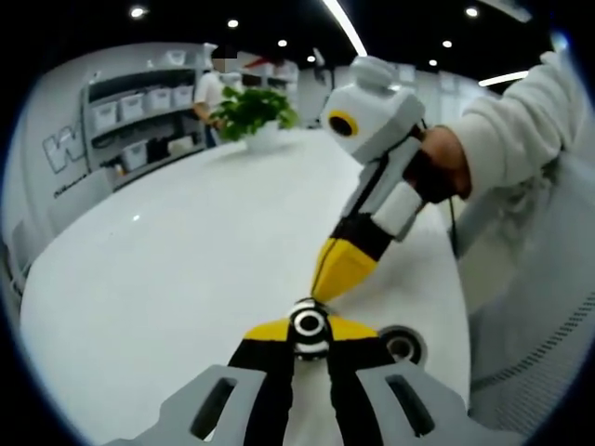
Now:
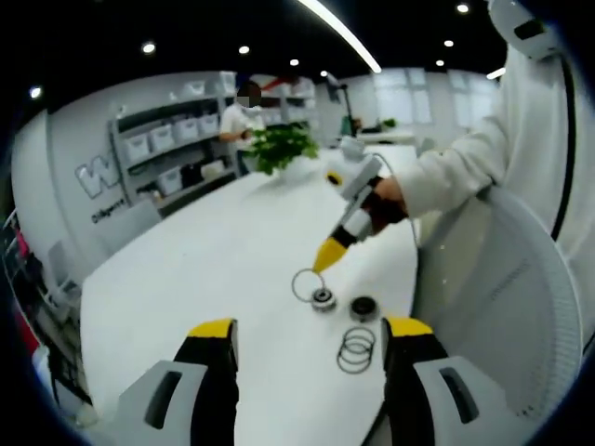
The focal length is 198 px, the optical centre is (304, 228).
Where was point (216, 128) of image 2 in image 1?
[189, 101]
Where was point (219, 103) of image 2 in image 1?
[197, 75]
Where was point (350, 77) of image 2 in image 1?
[337, 66]
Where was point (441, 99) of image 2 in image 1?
[427, 98]
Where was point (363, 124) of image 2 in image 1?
hidden
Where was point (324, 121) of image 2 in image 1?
[304, 103]
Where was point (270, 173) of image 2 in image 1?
[236, 139]
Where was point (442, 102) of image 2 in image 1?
[429, 101]
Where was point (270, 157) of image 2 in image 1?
[238, 119]
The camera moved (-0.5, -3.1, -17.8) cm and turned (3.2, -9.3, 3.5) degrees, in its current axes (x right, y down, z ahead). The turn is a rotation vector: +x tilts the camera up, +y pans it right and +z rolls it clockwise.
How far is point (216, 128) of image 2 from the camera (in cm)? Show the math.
Same point in image 1: (189, 101)
Lens distortion: too large to triangulate
Depth by eye ~ 206.6 cm
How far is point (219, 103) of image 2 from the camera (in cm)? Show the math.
Same point in image 1: (197, 75)
Lens distortion: too large to triangulate
Depth by eye ~ 200.3 cm
